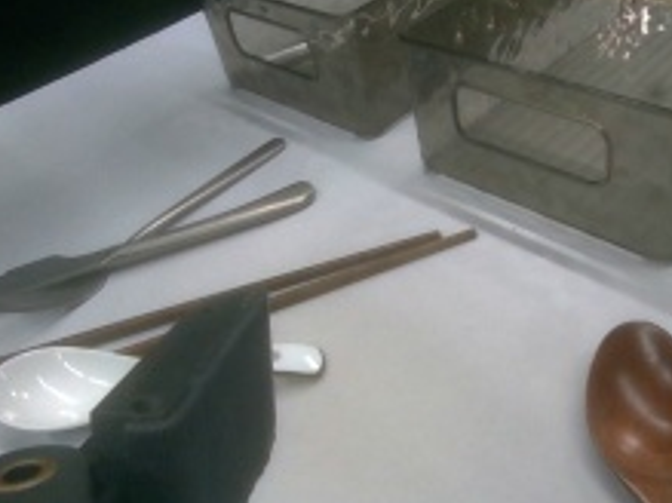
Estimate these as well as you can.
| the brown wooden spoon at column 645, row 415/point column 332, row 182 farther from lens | point column 332, row 182 |
